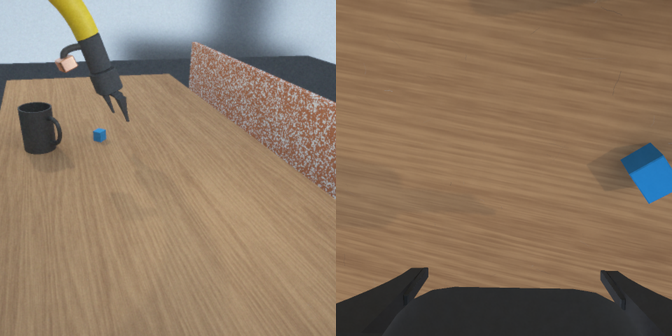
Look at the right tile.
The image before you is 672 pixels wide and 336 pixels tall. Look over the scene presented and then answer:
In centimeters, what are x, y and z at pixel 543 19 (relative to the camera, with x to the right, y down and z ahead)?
(2.4, -9.0, 17.6)

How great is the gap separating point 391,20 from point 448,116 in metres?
0.071

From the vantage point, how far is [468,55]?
0.626ft

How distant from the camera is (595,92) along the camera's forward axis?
187mm

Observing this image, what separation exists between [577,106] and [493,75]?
0.060 m

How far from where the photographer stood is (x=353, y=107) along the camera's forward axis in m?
0.218

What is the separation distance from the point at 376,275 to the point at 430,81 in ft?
0.645

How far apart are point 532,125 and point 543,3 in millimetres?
74

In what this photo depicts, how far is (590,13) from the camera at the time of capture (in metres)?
0.171

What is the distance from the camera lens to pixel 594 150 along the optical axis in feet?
0.661

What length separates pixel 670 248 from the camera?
22.1 centimetres

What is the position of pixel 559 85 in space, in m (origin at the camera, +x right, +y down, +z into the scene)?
(0.036, -0.054, 0.189)

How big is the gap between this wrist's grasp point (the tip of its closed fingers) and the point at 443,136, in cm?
11.6

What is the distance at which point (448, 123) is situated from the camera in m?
0.211

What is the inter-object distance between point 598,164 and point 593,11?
0.098 meters

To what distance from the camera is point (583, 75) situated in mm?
184

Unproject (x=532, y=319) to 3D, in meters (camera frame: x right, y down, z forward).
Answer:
(0.006, 0.031, 0.060)

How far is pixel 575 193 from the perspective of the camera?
0.216 meters

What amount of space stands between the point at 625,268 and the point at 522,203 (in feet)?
0.331
